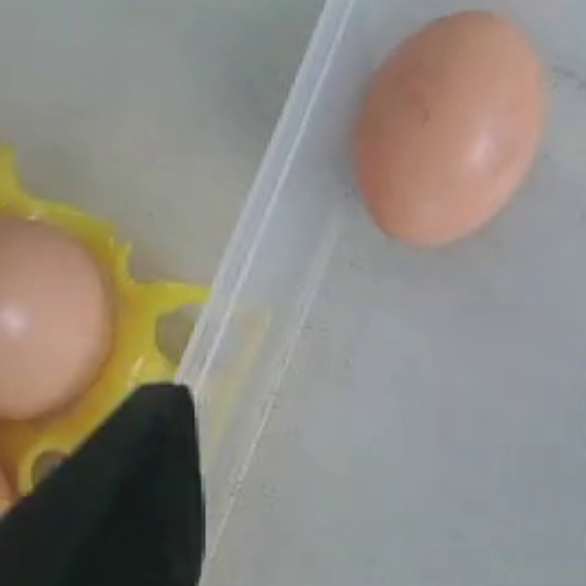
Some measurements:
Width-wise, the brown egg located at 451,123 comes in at 4.1 cm.
